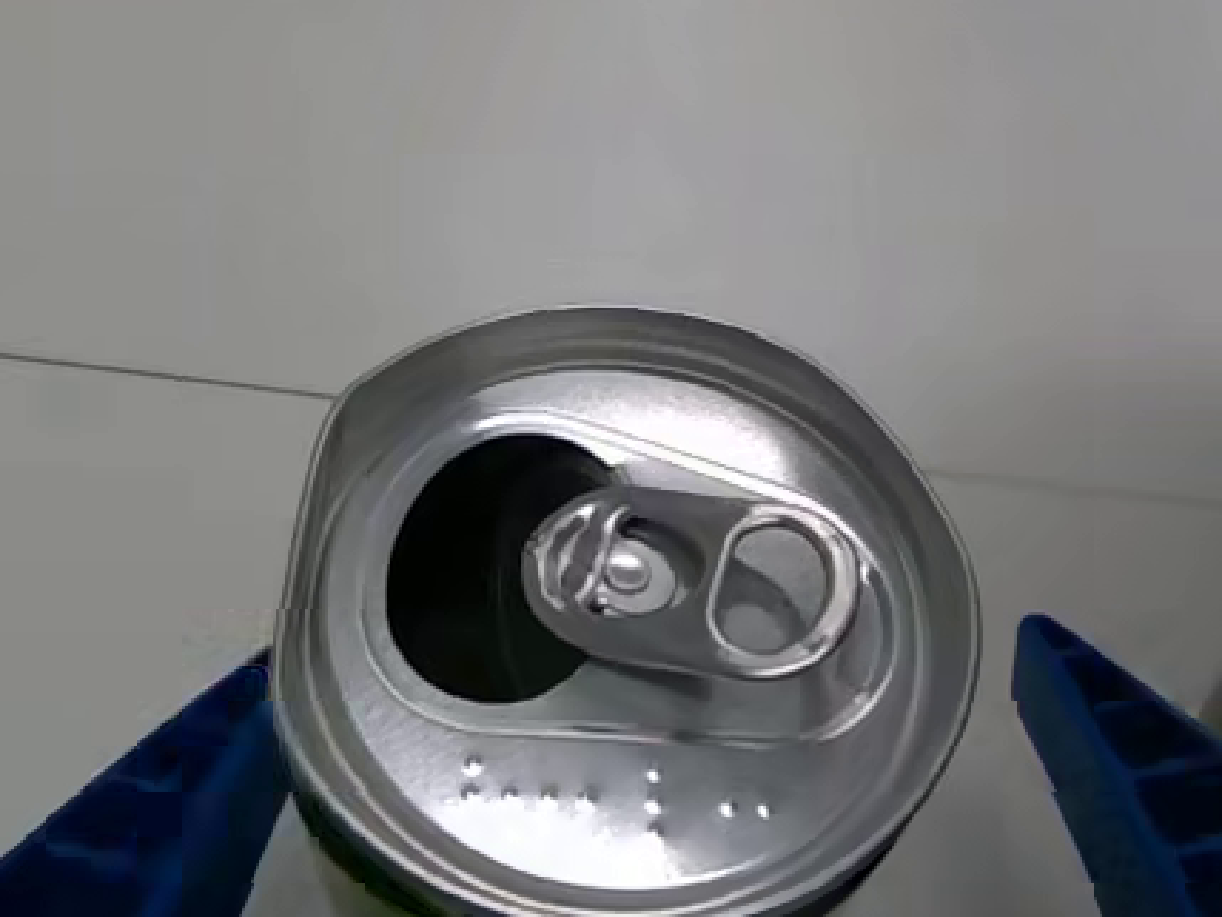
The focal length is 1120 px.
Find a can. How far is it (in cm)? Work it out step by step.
Pixel: (571, 707)
Endpoints: (305, 822), (976, 613)
Size in the image = √((976 - 305)² + (822 - 613)²) = 703 px
True size ≈ 4.9 cm
Depth = focal length · true size / size in the image = 1120 · 4.9 / 703 = 7.8 cm
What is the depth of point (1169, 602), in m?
0.214
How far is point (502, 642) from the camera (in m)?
0.079
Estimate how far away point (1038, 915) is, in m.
0.172
